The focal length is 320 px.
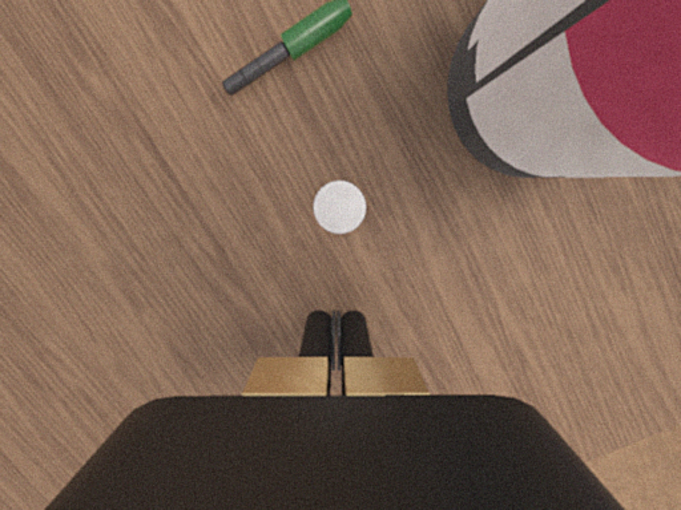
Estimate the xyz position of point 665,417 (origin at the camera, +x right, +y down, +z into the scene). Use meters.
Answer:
(0.170, 0.085, 0.170)

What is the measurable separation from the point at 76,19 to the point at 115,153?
0.175 feet

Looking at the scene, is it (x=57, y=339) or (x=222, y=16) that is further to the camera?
(x=57, y=339)

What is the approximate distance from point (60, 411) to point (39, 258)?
3.40 inches

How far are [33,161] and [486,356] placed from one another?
0.765 ft

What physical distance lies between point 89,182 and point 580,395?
0.860 feet

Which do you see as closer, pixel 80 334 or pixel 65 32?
pixel 65 32

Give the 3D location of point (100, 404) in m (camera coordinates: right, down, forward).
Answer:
(-0.130, 0.081, 0.176)

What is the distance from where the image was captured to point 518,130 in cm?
9.4

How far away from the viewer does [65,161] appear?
0.147 metres

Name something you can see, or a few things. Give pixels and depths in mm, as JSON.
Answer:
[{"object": "coin", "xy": [339, 207], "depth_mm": 147}, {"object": "can", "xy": [571, 88], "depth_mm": 66}, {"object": "plug", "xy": [293, 43], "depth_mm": 125}]

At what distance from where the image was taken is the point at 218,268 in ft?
0.514

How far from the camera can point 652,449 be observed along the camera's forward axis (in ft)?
4.030

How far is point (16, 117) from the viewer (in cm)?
14.3

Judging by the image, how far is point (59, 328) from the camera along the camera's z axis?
0.544 ft

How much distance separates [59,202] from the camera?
15.1 centimetres

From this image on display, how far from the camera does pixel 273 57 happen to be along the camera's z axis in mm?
128
